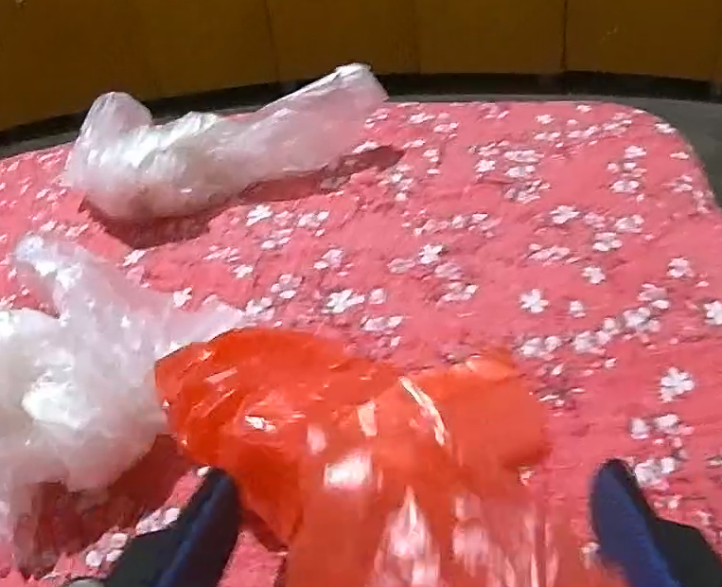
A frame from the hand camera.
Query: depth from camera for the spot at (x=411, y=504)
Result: 81 millimeters
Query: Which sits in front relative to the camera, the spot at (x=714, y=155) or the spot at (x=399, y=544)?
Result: The spot at (x=399, y=544)
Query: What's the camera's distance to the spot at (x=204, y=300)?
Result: 214 millimeters
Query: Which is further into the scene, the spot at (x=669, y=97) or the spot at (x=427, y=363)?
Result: The spot at (x=669, y=97)
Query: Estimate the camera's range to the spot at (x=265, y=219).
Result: 249 millimeters
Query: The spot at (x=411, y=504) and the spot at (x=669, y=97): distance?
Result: 1608 millimeters
